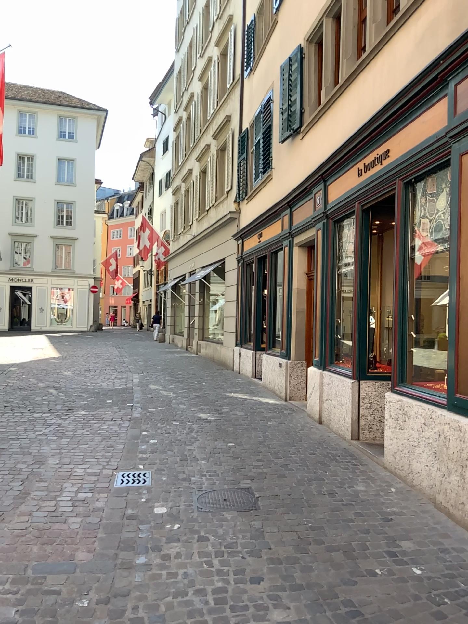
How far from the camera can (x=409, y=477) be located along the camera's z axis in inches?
180

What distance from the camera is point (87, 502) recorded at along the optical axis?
4.05 metres

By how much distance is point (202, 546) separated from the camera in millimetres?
3371

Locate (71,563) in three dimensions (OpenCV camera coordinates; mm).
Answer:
(-984, 1515, 3109)

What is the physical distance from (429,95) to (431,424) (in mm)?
2779

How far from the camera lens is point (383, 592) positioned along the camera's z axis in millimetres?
2861

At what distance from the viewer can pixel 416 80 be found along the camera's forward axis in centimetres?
448

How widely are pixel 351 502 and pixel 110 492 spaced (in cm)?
197

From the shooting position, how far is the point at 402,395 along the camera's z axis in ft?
15.5

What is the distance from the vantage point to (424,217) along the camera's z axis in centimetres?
478

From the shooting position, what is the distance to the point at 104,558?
319 centimetres

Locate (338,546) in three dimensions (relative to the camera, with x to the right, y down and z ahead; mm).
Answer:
(680, 1544, 3398)

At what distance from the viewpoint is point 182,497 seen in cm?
424

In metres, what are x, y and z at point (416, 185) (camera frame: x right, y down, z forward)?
(1.69, -1.16, 4.82)
